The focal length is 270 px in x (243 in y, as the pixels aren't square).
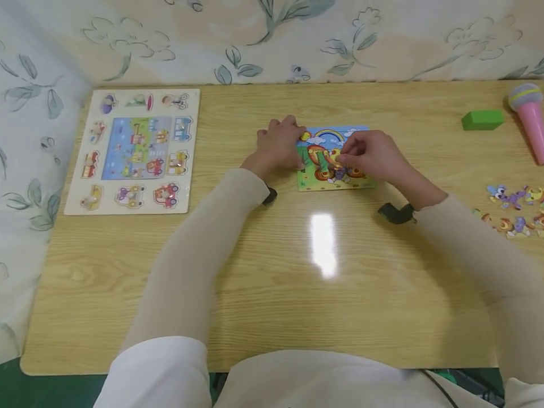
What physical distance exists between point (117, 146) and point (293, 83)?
385mm

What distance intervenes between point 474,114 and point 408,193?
28.6 cm

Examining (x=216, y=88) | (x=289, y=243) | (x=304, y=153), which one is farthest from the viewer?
(x=216, y=88)

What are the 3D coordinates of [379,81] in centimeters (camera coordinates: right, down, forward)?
(23.2, -29.3, 55.4)

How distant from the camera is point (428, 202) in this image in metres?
0.349

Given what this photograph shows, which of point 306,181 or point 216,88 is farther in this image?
point 216,88

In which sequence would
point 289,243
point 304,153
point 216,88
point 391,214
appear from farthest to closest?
point 216,88, point 304,153, point 289,243, point 391,214

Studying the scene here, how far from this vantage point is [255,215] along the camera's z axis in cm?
49.0

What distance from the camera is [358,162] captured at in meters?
0.406

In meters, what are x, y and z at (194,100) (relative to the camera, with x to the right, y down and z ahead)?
(-0.159, -0.239, 0.568)

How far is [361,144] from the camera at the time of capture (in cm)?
42.6

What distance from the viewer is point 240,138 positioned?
55.0 cm

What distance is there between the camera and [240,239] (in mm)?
480

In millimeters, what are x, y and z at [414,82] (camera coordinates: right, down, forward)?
(307, -292, 550)

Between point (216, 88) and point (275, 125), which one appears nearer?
point (275, 125)

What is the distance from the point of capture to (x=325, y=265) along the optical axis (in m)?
2.046

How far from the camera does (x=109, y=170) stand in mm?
537

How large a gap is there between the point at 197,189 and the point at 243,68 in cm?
28.1

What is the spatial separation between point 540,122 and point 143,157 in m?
0.769

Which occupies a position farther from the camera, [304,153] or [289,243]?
[304,153]

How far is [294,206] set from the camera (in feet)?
1.613

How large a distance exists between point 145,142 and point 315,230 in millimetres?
1832

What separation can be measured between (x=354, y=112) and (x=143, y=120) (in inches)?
16.99
